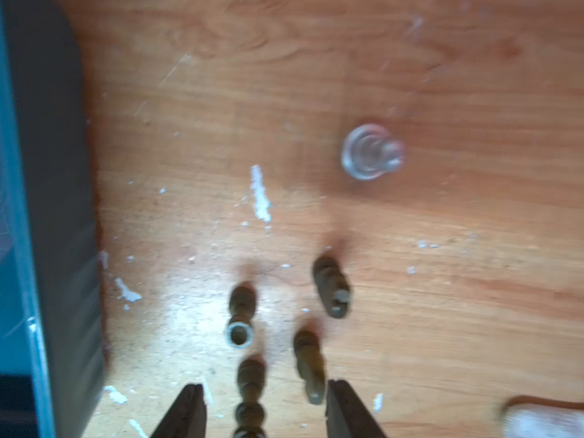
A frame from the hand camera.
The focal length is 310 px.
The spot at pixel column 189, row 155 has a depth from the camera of 0.15 m.
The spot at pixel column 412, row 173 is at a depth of 0.16 m.
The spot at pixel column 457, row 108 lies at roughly 0.16 m from the camera.
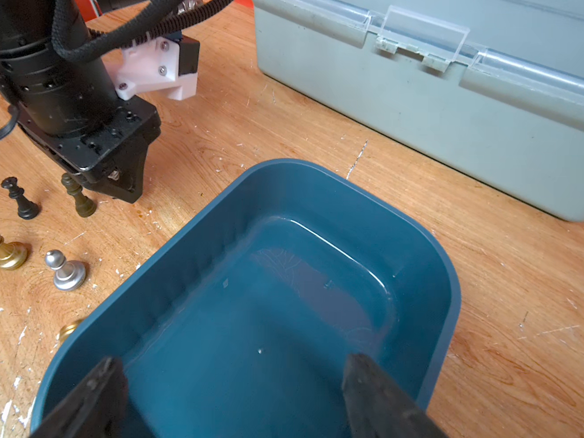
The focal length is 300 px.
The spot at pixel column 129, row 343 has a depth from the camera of 0.20 m.
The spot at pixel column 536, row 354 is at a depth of 0.27 m.
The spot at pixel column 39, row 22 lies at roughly 0.12 m from the camera.
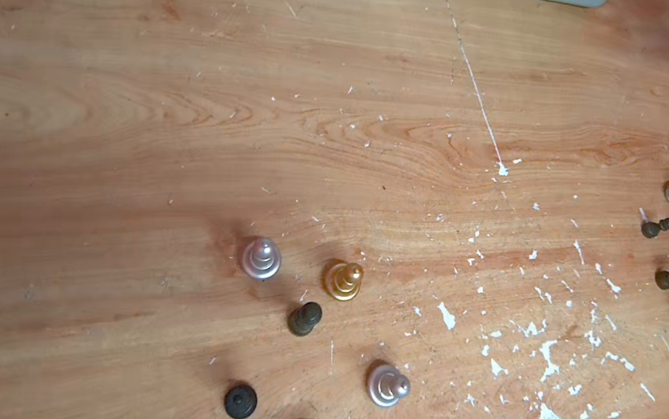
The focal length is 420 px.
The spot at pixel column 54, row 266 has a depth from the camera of 0.26 m.
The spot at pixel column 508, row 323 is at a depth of 0.32 m.
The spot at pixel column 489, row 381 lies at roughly 0.30 m from the camera.
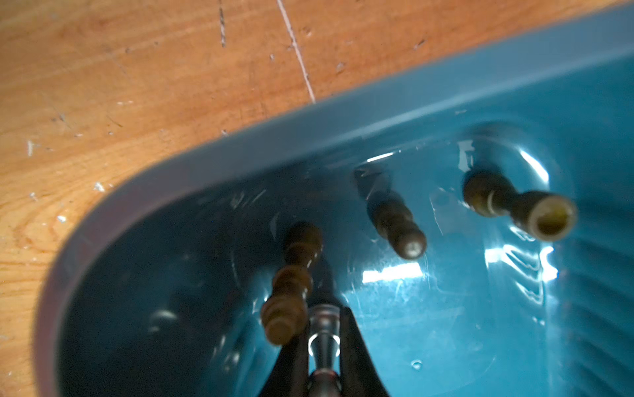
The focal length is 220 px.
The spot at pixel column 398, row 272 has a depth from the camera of 0.10 m.
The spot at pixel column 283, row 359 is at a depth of 0.07 m.
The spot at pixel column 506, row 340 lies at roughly 0.11 m from the camera.
